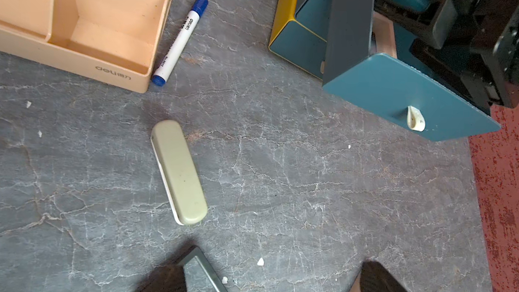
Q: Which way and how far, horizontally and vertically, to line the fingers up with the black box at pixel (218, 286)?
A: It needs 2.3 inches left and 6.5 inches down.
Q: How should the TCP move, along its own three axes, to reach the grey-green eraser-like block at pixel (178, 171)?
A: Move 3.8 inches left, 2.2 inches down and 5.8 inches forward.
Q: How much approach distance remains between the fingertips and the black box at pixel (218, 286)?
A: 4.1 inches in the pointing direction.
